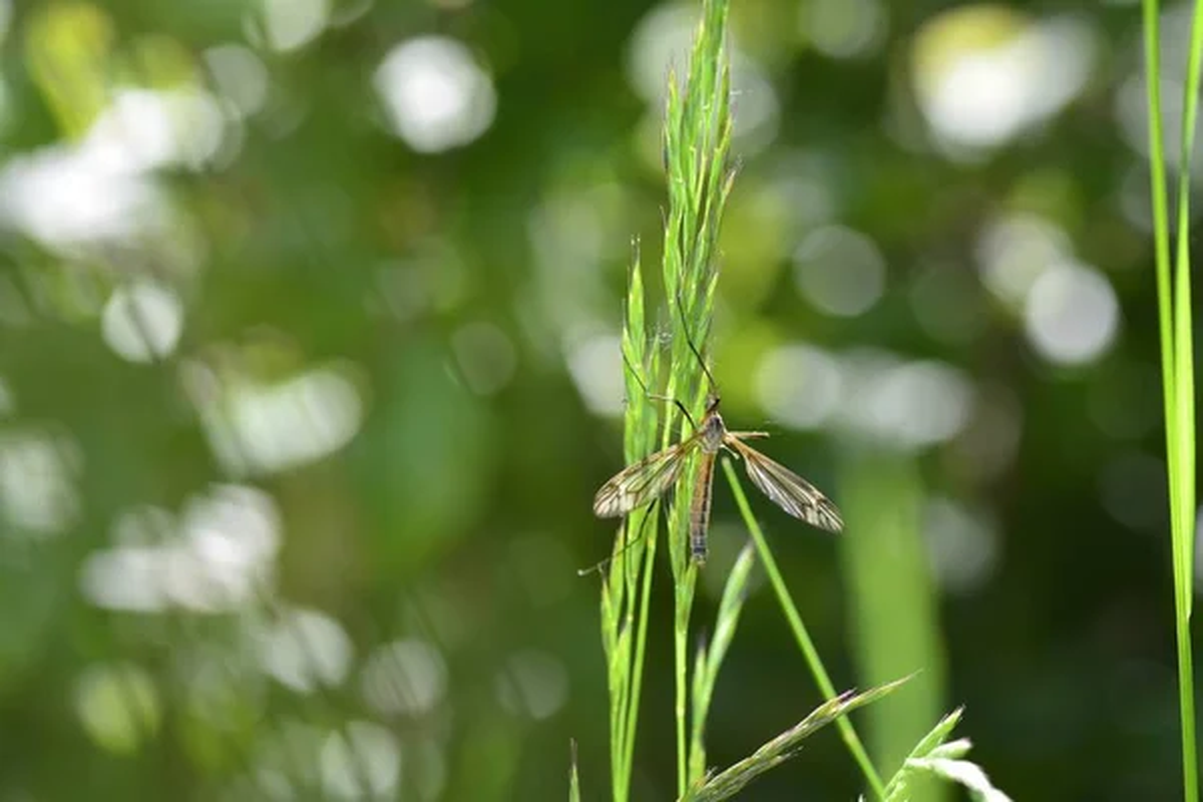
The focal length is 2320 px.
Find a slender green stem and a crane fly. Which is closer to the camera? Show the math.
Slender green stem: pixel (638, 660), depth: about 31.8 cm
Crane fly: pixel (710, 446), depth: about 35.2 cm
Depths: 31.8 < 35.2
Closer: slender green stem
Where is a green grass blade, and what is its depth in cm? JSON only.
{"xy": [803, 630], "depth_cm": 32.9}
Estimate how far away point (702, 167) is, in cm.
32.3
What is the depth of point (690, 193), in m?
0.323
